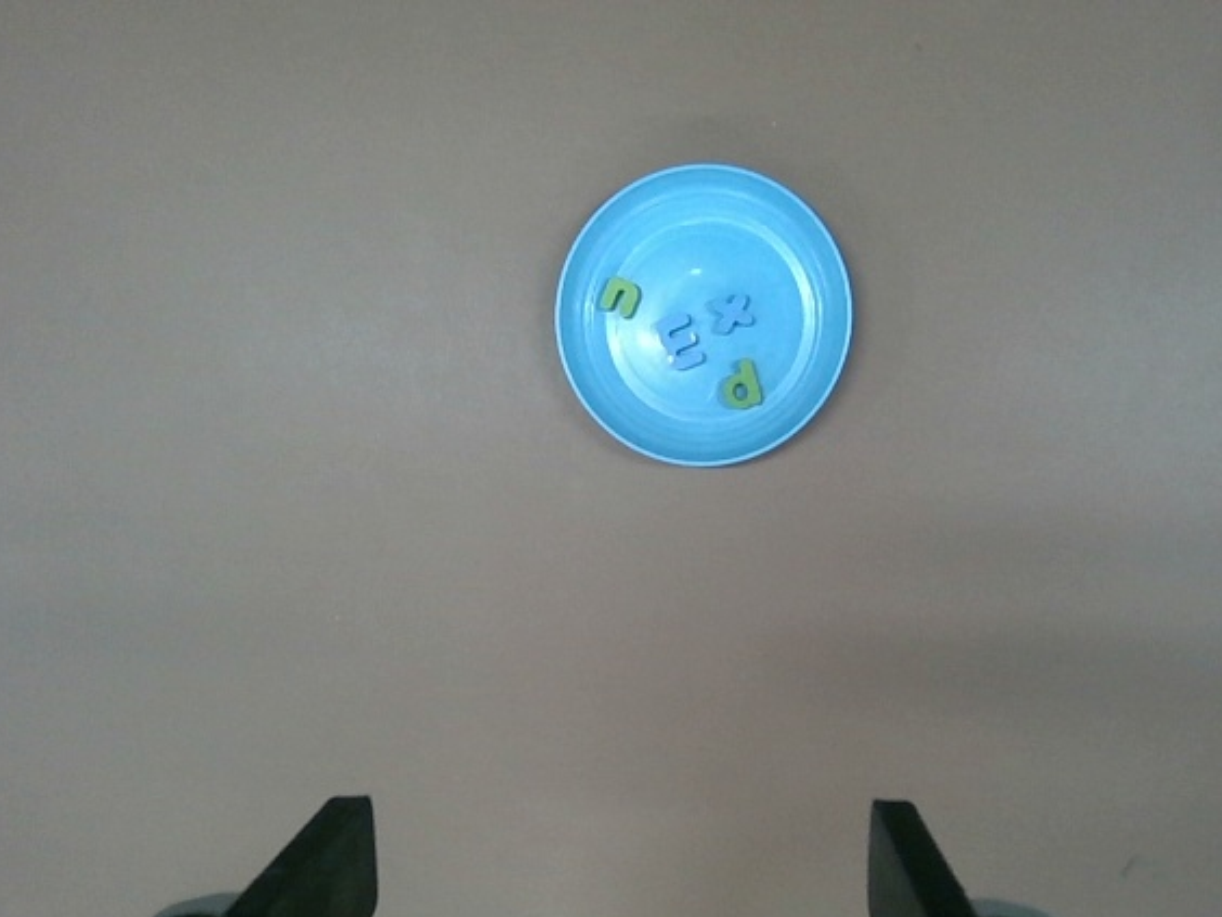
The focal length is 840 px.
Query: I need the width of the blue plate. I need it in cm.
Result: roughly 20 centimetres
